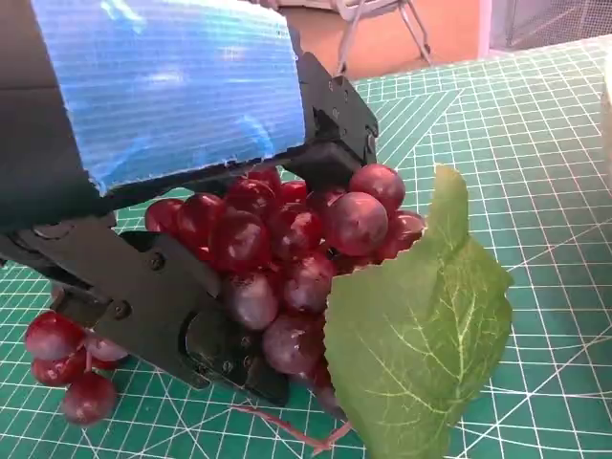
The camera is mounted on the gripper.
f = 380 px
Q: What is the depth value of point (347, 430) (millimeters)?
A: I'd say 119 mm.
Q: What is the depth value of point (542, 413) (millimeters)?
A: Somewhere near 104 mm.
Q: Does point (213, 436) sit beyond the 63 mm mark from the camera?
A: yes
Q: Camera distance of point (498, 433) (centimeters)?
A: Roughly 10.4 cm.
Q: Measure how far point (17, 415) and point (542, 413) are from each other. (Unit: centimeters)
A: My estimate is 19.8 cm.
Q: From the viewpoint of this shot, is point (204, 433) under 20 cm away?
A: yes
